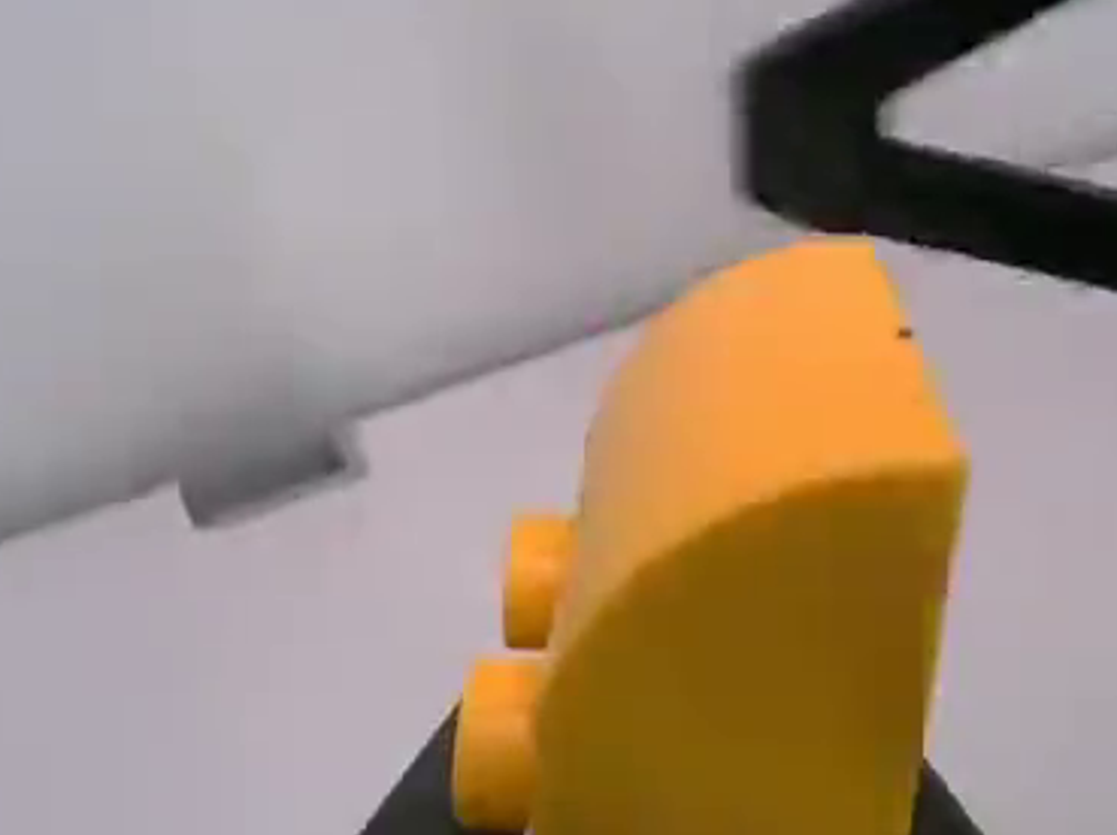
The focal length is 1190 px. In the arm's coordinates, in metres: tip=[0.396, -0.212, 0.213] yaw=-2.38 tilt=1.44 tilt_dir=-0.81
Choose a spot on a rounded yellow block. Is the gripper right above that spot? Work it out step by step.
Rounded yellow block: at (494, 754)
Where the gripper would land: (664, 749)
Gap right in the picture: about -0.009 m
Gap up in the picture: about -0.020 m
Picture right, in the arm's axes = (cos(yaw), sin(yaw)) = (cos(-2.38), sin(-2.38)) = (-0.724, -0.690)
Picture up, in the arm's axes = (-sin(yaw), cos(yaw)) = (0.690, -0.724)
Move = gap right * picture right + gap up * picture up = -0.009 * (-0.724, -0.690) + (-0.020) * (0.690, -0.724) = (-0.007, 0.021) m
Target = tip + move = (0.396, -0.212) + (-0.007, 0.021) = (0.389, -0.191) m
Length of the move = sqrt((-0.007)^2 + 0.021^2) = 0.022 m
Lined up (within 0.02 m)? 0.022 >= 0.02, so no
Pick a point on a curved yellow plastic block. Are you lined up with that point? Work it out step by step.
Curved yellow plastic block: at (731, 715)
Where the gripper would land: (664, 749)
Gap right in the picture: about 0.002 m
Gap up in the picture: about -0.023 m (measured in the arm's xy plane; from this camera angle, the point appears above the landing spot)
Picture right, in the arm's axes = (cos(yaw), sin(yaw)) = (cos(-2.38), sin(-2.38)) = (-0.724, -0.690)
Picture up, in the arm's axes = (-sin(yaw), cos(yaw)) = (0.690, -0.724)
Move = gap right * picture right + gap up * picture up = 0.002 * (-0.724, -0.690) + (-0.023) * (0.690, -0.724) = (-0.017, 0.015) m
Target = tip + move = (0.396, -0.212) + (-0.017, 0.015) = (0.379, -0.197) m
Length of the move = sqrt((-0.017)^2 + 0.015^2) = 0.023 m
Lined up (within 0.02 m)? 0.023 >= 0.02, so no
